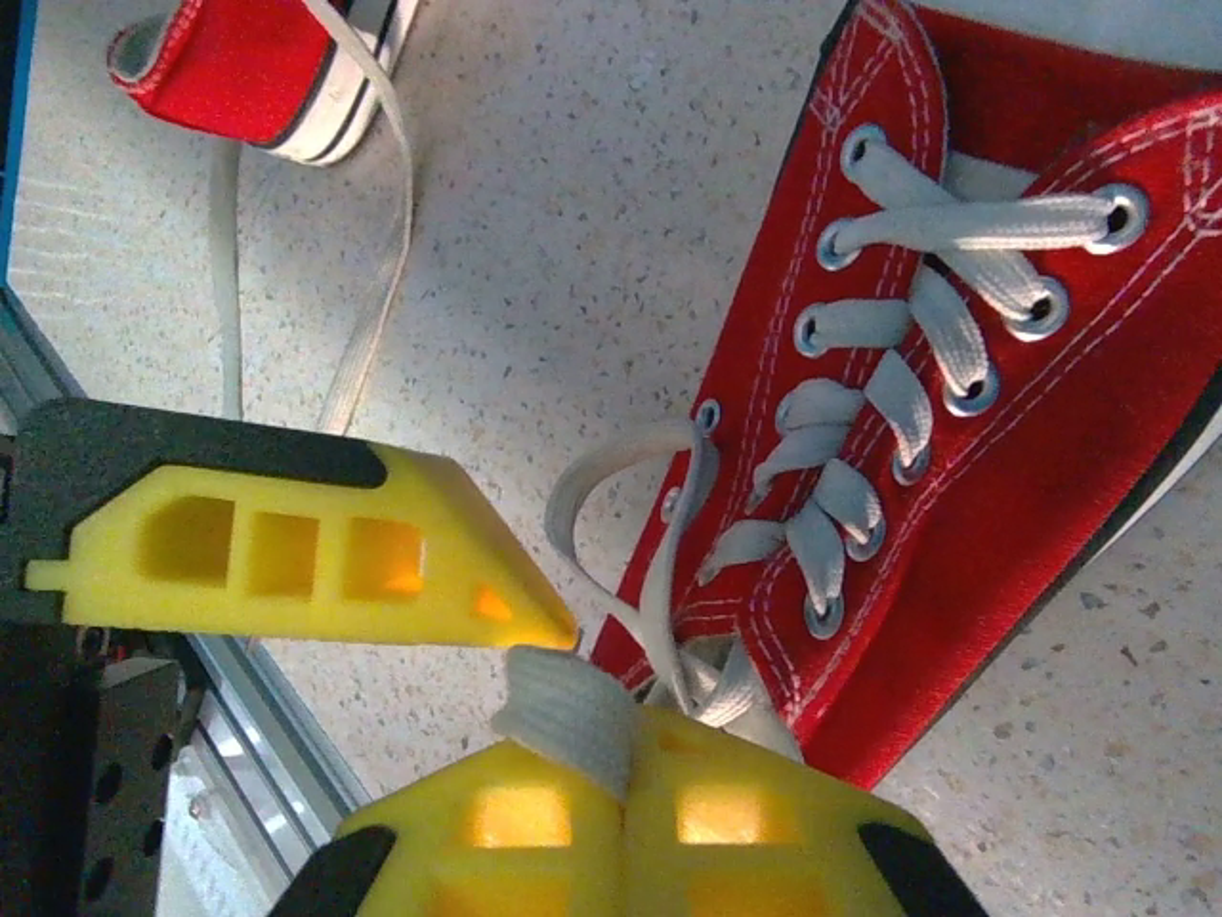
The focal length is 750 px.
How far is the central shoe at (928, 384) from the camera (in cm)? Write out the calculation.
Physical span ≈ 8.1 cm
Opposite edges: (744, 274), (1139, 511)
Span in the image = √((1139 − 744)² + (511 − 274)²) = 461 px
Distance from the camera = focal length × physical span ÷ span in the image = 750 × 8.1 ÷ 461 = 13.2 cm
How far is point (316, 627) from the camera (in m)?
0.093
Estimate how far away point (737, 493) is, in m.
0.141
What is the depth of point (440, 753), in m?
0.274
